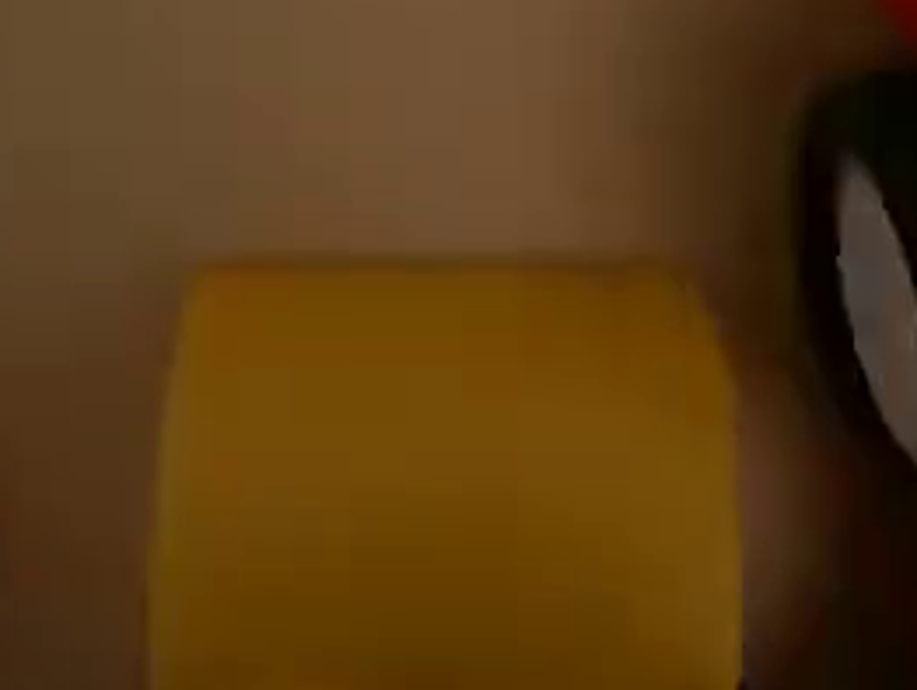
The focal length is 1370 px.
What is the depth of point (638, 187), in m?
0.086
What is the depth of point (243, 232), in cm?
8.6
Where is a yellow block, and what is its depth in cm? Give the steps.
Location: (449, 555)
Edge pixels: (152, 681), (736, 681)
Size in pixels = 736 - 152 = 584 px
Physical size ~ 3.2 cm
Distance = focal length * physical size / size in pixels = 1370 * 3.2 / 584 = 7.5 cm
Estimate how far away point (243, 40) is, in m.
0.082
